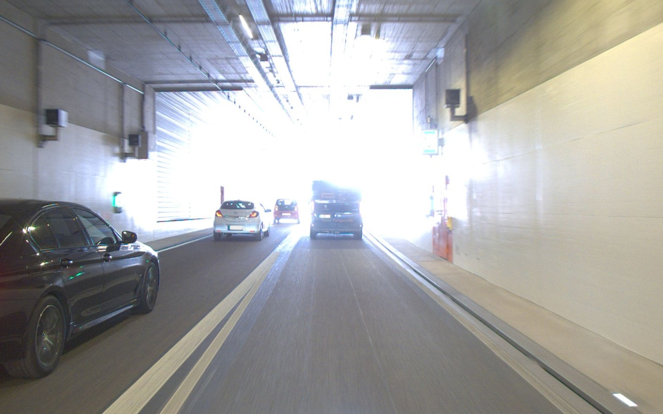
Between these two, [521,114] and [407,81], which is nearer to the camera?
[521,114]

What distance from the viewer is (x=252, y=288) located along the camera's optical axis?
1051 cm

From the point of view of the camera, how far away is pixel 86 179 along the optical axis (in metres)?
15.1

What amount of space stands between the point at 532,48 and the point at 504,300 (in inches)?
140

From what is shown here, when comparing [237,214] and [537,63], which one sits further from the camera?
[237,214]

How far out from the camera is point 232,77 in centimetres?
1915

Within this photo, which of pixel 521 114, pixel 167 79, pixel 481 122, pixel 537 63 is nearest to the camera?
pixel 537 63

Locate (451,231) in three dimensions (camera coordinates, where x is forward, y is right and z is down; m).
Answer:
(14.96, 2.89, 0.56)

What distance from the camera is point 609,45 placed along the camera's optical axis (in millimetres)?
6649

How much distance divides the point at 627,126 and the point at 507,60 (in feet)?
13.8

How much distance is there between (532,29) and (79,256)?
686 centimetres

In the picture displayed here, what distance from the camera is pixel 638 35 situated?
6.05 metres

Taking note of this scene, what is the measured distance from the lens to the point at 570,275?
7892 mm

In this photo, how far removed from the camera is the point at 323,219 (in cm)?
2262

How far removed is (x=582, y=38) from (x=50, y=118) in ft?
33.0

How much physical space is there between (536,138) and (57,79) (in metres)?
10.2

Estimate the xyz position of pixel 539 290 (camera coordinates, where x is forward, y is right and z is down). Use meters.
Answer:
(9.04, 3.03, 1.16)

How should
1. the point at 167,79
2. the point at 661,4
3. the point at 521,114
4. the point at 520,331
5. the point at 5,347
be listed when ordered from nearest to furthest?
the point at 5,347 → the point at 661,4 → the point at 520,331 → the point at 521,114 → the point at 167,79

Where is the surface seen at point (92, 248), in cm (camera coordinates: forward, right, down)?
(667, -256, 42)

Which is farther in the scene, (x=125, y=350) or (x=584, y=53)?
(x=584, y=53)

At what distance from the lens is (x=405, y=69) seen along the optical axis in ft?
59.8

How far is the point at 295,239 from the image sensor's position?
73.5 ft

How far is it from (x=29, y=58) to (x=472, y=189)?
9.24 meters
